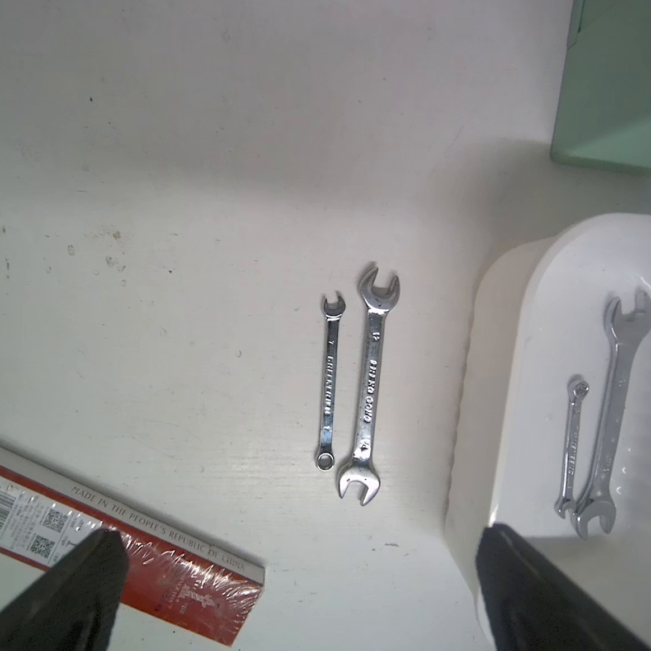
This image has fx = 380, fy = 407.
TCP advance needed to reach the large wrench at pixel <357, 471>:
12.9 centimeters.
the large wrench at pixel <357, 471> L/R of the gripper:
Right.
the small wrench at pixel <330, 309> approach-axis distance ahead of gripper:
16.2 centimeters.
the small wrench at pixel <330, 309> offset from gripper (L/R):
Right by 1.6 centimeters.
